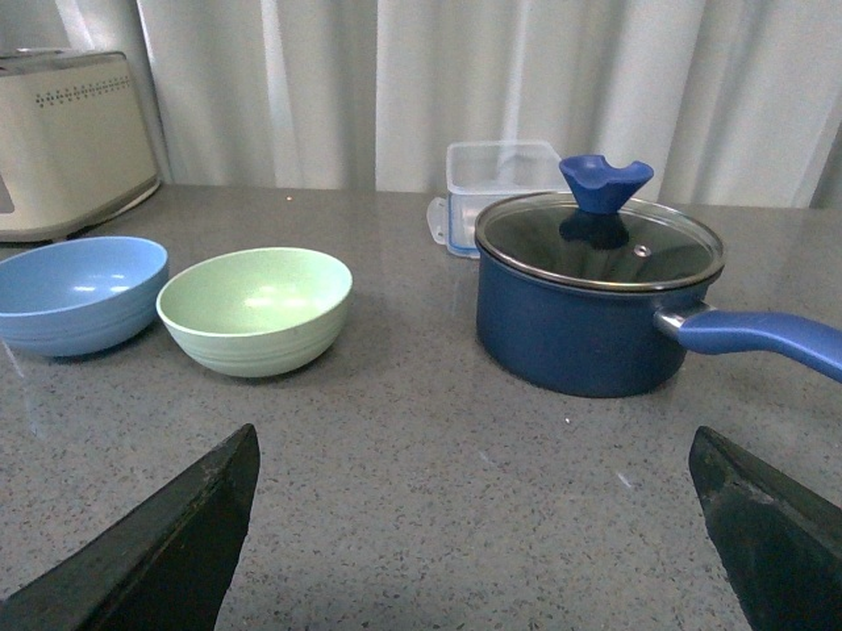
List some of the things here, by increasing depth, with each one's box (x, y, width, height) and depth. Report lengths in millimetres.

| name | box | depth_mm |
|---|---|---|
| blue pot with lid | [475, 155, 367, 242] | 302 |
| light green bowl | [157, 247, 196, 130] | 426 |
| blue bowl | [0, 237, 168, 119] | 442 |
| cream toaster | [0, 50, 159, 192] | 578 |
| clear plastic container | [428, 141, 142, 117] | 715 |

